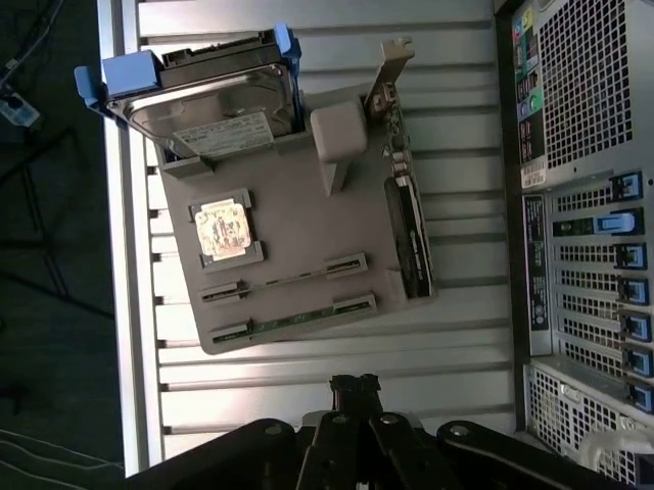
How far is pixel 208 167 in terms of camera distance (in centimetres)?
34.9

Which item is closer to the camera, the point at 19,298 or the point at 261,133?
the point at 261,133

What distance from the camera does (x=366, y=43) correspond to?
36.9cm

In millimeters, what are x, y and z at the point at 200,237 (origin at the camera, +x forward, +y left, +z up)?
(346, 108, 11)

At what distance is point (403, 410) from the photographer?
0.366m

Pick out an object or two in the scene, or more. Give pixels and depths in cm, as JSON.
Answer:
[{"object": "blue caddy", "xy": [131, 72], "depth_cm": 20.8}, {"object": "silver processor", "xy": [223, 226], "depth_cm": 34.6}]

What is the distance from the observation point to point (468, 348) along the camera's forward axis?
0.368m

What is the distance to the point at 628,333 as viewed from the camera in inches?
9.24

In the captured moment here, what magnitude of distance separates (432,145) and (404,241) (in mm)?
120

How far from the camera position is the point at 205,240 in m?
0.346

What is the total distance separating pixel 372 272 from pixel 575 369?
0.178 metres

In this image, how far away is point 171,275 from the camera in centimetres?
36.6

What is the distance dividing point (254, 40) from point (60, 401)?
137.3 centimetres

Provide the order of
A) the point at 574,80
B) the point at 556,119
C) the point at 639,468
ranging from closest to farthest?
the point at 639,468
the point at 574,80
the point at 556,119

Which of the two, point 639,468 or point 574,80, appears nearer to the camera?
point 639,468

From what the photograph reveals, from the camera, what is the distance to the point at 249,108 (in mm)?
256

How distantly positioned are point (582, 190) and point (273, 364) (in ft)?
0.959

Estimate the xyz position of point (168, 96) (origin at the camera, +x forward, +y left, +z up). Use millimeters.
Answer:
(216, 85, 83)
